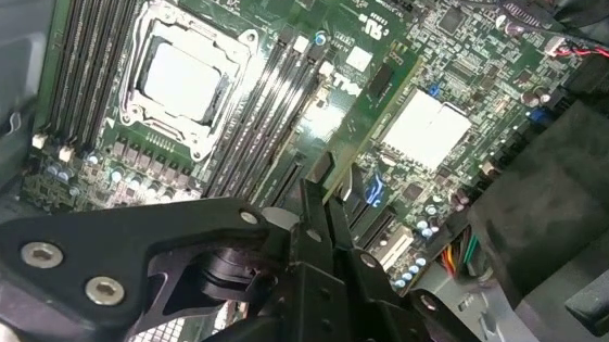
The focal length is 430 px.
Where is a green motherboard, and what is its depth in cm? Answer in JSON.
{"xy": [326, 73], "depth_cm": 26.1}
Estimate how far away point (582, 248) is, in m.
0.203
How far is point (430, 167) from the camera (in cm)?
30.0
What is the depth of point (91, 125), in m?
0.310
